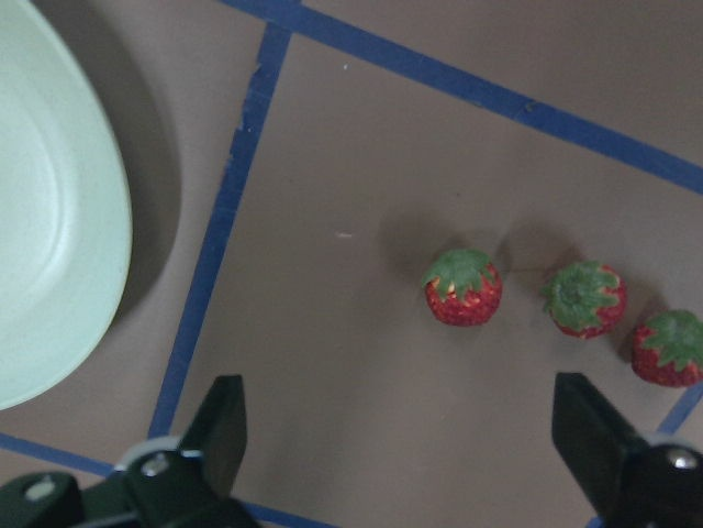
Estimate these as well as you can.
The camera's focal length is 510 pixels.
Should a centred tool travel towards or away from the left side of the frame to grab the mint-green plate seen at (x=64, y=195)?
A: towards
B: away from
A
Nudging the strawberry seen at (x=462, y=283) so it sits further from the image's vertical centre line means moving it which way, left or right?
A: left
B: right
B
